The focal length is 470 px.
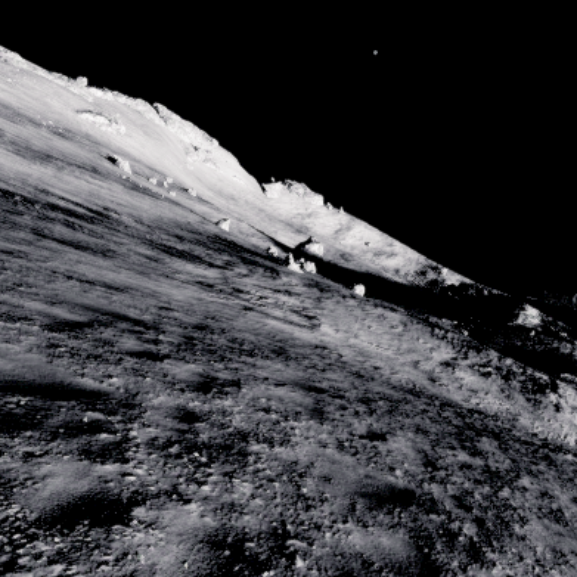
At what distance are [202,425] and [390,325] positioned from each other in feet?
76.3

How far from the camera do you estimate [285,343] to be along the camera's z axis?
1421 centimetres

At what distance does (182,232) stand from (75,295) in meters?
24.0

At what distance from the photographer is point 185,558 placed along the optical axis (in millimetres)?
3346

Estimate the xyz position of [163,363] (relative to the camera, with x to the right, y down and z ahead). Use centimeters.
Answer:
(-184, 112, 745)

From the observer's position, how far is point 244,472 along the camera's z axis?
4948 mm

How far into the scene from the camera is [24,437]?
4040 millimetres

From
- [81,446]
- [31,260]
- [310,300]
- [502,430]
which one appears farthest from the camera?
[310,300]

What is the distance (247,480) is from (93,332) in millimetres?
3884

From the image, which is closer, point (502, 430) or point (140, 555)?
point (140, 555)

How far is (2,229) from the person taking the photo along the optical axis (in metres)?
12.3

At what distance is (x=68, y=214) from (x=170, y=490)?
59.2 feet

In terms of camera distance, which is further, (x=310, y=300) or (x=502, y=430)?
(x=310, y=300)

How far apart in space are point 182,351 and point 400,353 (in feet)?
53.9

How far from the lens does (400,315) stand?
32790mm

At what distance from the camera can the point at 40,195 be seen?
21144 millimetres

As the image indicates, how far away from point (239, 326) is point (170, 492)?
31.3ft

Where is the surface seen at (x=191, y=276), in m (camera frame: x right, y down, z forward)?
(-3.78, -0.49, 19.56)

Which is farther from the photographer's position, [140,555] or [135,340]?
[135,340]

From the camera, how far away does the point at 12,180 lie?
21.4 meters

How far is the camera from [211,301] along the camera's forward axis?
628 inches

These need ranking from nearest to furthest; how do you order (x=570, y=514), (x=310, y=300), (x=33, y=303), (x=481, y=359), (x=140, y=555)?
(x=140, y=555) < (x=33, y=303) < (x=570, y=514) < (x=310, y=300) < (x=481, y=359)

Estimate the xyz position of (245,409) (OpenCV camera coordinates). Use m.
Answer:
(-0.57, 1.72, 6.92)
